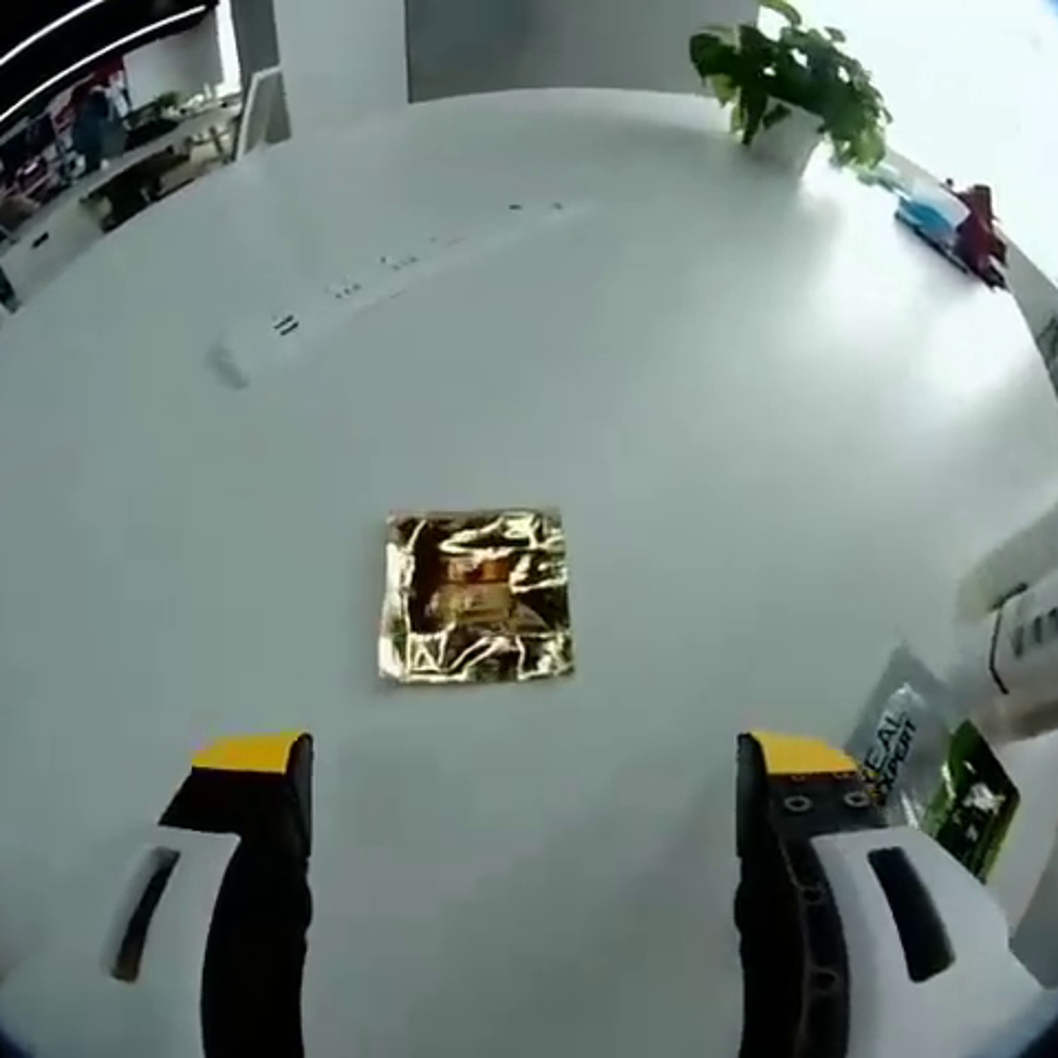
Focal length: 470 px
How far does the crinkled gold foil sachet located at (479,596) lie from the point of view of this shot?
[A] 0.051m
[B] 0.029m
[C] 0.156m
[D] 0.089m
C

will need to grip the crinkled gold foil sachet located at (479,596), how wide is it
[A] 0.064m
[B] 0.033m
A

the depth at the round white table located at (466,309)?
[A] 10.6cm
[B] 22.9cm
B

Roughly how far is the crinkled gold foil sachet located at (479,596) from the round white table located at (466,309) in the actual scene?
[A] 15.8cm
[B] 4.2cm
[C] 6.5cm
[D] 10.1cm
A

